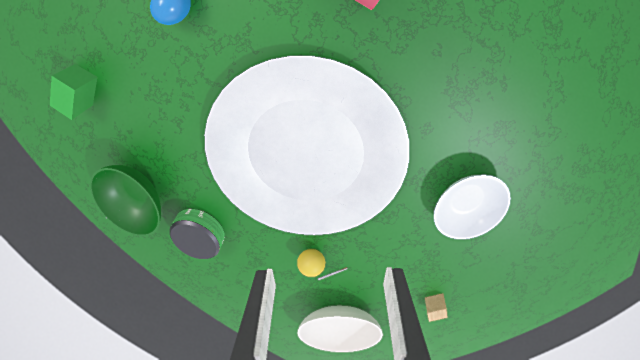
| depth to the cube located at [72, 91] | 28.3 centimeters |
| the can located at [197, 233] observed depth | 42.1 centimeters |
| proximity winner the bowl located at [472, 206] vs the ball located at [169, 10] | the ball |
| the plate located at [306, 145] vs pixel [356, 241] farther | pixel [356, 241] |
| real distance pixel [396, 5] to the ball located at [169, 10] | 22.1 centimeters |
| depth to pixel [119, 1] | 26.3 centimeters |
